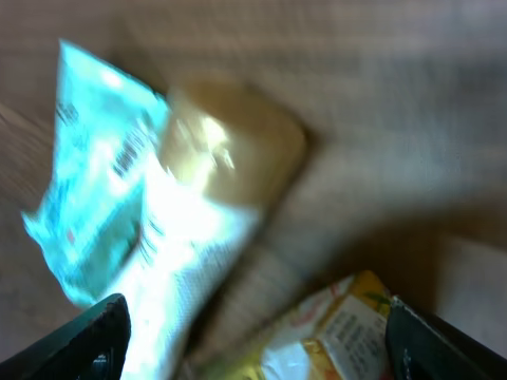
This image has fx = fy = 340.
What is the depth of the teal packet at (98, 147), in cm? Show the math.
Physical size ≈ 12.6 cm
Opposite edges: (67, 295), (116, 68)
Size in pixels = √((116 − 67)² + (295 − 68)²) = 232 px
Distance = focal length × physical size ÷ size in pixels = 340 × 12.6 ÷ 232 = 18.5 cm
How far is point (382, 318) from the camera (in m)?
0.11
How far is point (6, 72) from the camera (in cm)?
25.8
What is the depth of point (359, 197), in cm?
13.2
